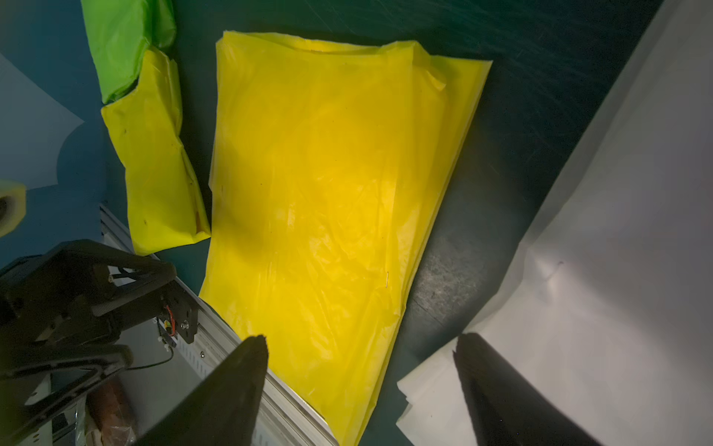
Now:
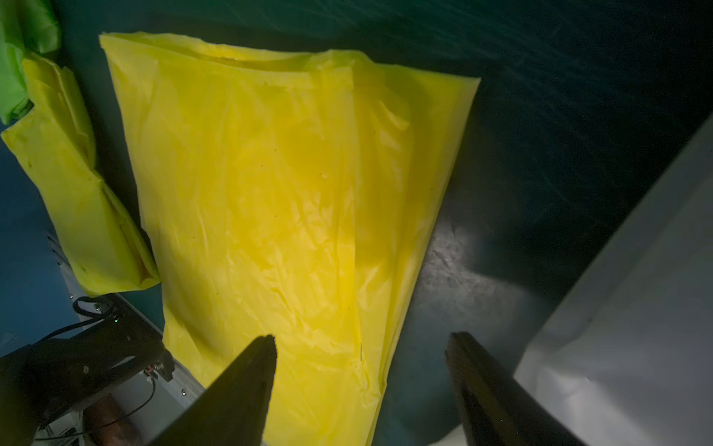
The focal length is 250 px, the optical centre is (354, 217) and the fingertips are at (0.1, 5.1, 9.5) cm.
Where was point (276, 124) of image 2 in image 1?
[349, 92]
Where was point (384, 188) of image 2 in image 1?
[420, 130]
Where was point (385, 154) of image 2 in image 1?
[427, 107]
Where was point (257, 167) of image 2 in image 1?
[328, 124]
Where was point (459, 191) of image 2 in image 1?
[472, 141]
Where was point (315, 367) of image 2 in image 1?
[345, 293]
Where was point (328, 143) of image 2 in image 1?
[387, 104]
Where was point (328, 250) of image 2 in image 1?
[372, 182]
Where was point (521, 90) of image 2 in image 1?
[518, 71]
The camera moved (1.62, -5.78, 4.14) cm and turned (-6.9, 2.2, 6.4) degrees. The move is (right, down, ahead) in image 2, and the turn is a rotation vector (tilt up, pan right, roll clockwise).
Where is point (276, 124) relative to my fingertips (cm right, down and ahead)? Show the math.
Match in image 1: (349, 92)
Lens distortion: small, but non-square pixels can throw off triangulation
Depth by eye: about 11.4 cm
Right of the camera: about -3.6 cm
Down from the camera: about -4.0 cm
From the fingertips = (right, down, depth) - fingertips = (-3.6, -4.0, 11.4) - (0.1, 5.1, 9.5) = (-3.7, -9.1, 1.9) cm
Between the fingers? no
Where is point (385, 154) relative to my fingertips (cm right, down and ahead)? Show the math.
Match in image 1: (427, 107)
Lens distortion: small, but non-square pixels can throw off triangulation
Depth by eye: about 9.7 cm
Right of the camera = (x - centre x) * depth / focal length = (385 - 354) * 9.7 / 250 = 1.2 cm
Down from the camera = (y - centre y) * depth / focal length = (154 - 217) * 9.7 / 250 = -2.4 cm
From the fingertips = (right, down, depth) - fingertips = (1.2, -2.4, 9.7) - (0.1, 5.1, 9.5) = (1.1, -7.5, 0.2) cm
Between the fingers? no
